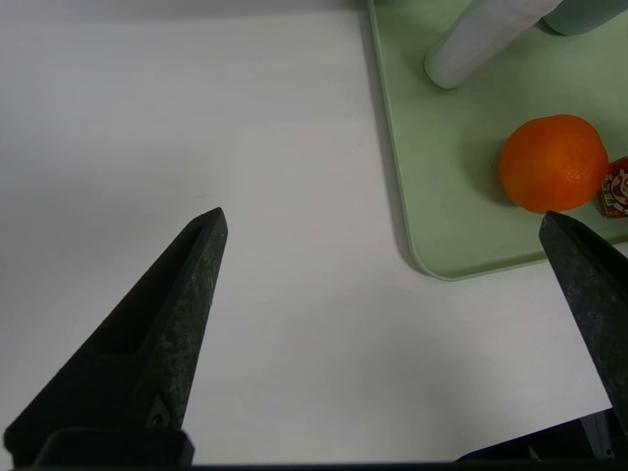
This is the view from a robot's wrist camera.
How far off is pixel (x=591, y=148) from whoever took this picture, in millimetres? 273 mm, roughly.
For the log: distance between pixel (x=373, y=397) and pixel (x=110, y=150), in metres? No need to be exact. 0.26 m
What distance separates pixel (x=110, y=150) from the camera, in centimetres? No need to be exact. 31 cm or so.
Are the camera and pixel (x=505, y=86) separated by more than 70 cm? Nope
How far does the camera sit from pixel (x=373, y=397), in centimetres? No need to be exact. It's 32 cm away.
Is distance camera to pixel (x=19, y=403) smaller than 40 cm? Yep
